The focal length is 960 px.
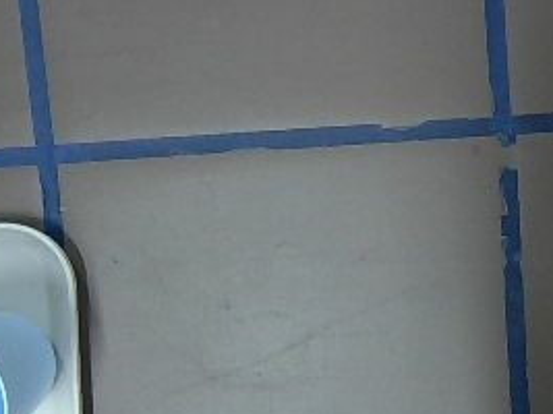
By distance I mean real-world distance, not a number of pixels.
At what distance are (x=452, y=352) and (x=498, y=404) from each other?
1.45 inches

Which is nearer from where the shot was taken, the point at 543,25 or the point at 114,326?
the point at 543,25

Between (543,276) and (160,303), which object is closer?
(543,276)

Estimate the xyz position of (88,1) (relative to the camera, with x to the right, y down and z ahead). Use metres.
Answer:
(-0.094, -0.104, 0.505)

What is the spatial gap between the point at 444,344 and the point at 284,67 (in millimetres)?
165

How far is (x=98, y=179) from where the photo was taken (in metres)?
0.513

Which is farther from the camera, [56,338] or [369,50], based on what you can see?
[56,338]

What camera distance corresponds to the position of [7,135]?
51.8 cm

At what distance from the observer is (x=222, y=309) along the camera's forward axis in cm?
50.9

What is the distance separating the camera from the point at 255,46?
49.4 cm

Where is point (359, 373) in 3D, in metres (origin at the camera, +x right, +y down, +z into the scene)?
(0.043, 0.088, 0.501)

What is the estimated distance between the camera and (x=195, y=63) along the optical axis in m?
0.500

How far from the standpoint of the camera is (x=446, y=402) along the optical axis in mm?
496

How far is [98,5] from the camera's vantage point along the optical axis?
19.86 inches

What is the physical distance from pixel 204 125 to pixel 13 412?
0.544ft

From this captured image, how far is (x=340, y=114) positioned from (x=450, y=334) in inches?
5.01

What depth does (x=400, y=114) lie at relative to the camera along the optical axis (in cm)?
48.5

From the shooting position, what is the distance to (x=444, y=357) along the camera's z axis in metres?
0.493

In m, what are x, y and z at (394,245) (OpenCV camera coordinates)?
(0.061, 0.020, 0.492)

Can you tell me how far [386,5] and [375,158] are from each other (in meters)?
0.077

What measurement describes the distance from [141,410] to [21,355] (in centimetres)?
7.3
